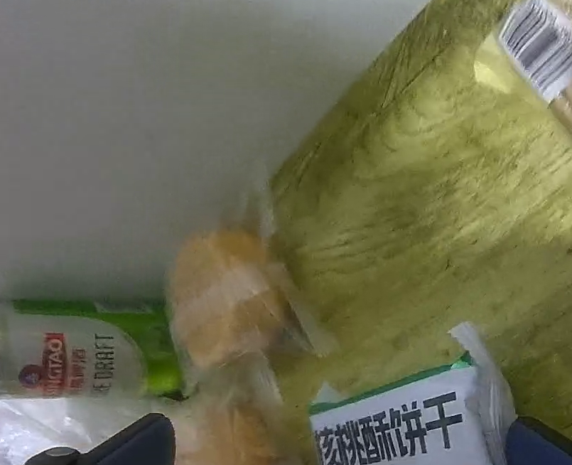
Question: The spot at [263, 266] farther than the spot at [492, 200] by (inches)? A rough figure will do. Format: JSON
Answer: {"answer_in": 3}

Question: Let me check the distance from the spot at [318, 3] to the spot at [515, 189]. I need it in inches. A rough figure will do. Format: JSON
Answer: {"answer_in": 4}

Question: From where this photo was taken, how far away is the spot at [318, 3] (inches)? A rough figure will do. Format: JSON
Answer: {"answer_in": 8}

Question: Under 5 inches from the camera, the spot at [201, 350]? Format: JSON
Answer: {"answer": false}

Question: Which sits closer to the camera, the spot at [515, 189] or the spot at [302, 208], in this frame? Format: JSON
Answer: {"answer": "spot at [515, 189]"}

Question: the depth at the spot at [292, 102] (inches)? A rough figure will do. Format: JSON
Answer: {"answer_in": 10}

